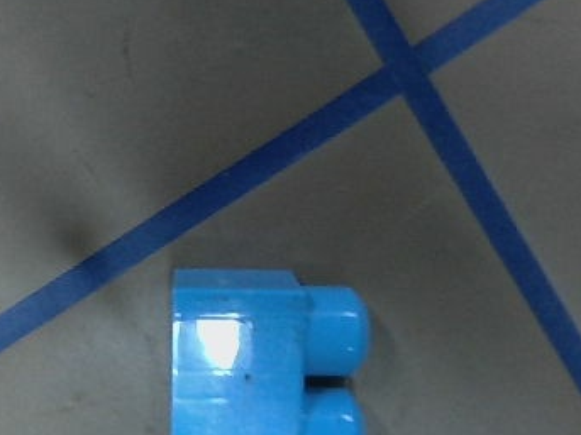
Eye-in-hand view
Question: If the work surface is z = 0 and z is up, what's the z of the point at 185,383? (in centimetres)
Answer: 3.3 cm

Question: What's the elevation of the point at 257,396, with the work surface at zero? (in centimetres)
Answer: 3.2 cm

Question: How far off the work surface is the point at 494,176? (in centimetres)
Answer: 0.0 cm

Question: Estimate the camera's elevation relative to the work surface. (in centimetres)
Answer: 24.4 cm

